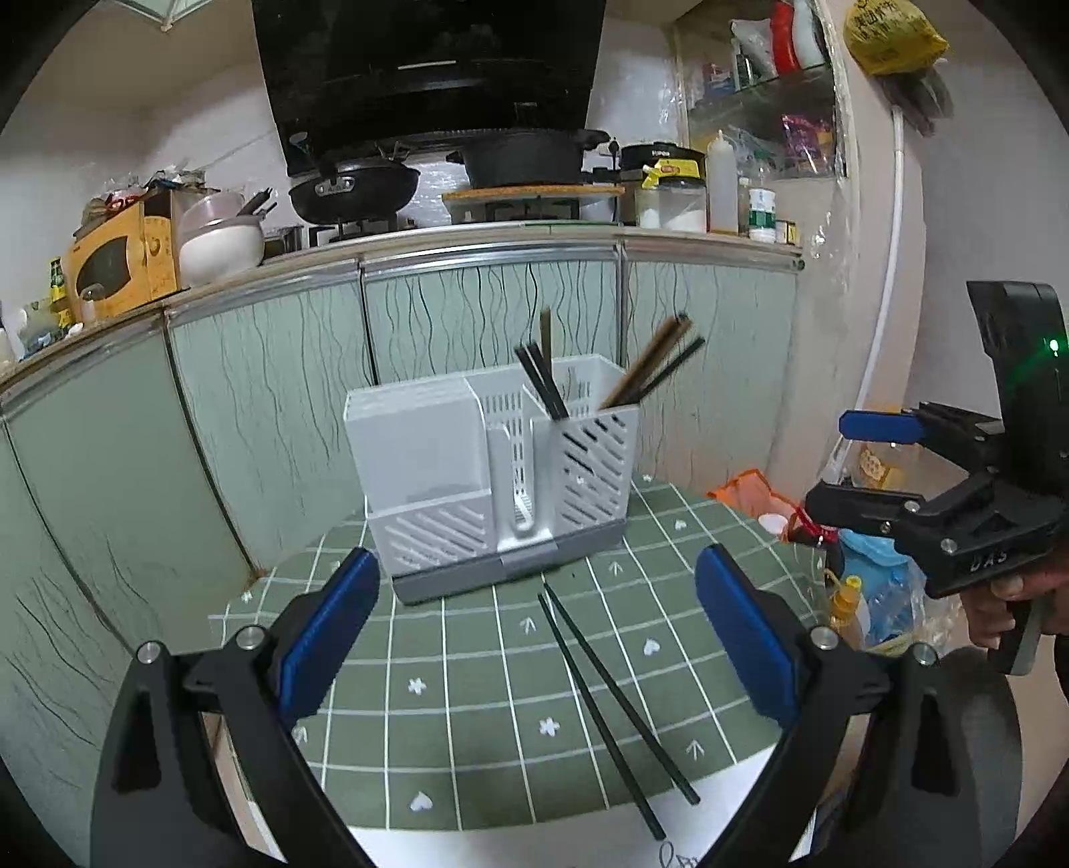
* **the white utensil holder est. width (millimetres):** 237
* **point-to-point distance the black pot near <510, 157>–the white utensil holder near <480, 489> (millimetres):** 779
* **the black pot near <510, 157> depth from viewpoint (millimetres):** 741
* **the white utensil holder depth (from camera) (millimetres):** 330
